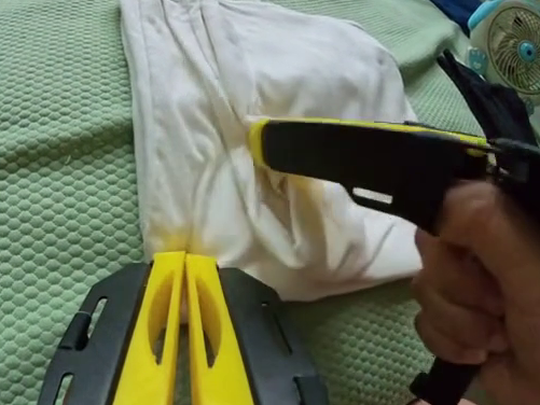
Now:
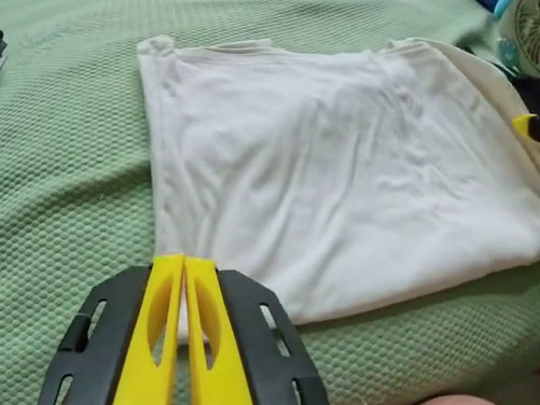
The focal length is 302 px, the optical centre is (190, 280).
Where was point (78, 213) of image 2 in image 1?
[32, 182]
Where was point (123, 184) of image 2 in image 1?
[97, 145]
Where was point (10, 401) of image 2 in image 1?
out of view
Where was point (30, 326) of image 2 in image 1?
out of view
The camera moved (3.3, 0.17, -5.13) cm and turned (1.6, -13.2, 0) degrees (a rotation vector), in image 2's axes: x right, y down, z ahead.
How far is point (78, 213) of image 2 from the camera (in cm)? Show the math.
In image 1: (32, 182)
Lens distortion: too large to triangulate
Depth ≈ 19.7 cm
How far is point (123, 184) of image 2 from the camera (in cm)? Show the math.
In image 1: (97, 145)
Lens distortion: too large to triangulate
Depth ≈ 20.2 cm
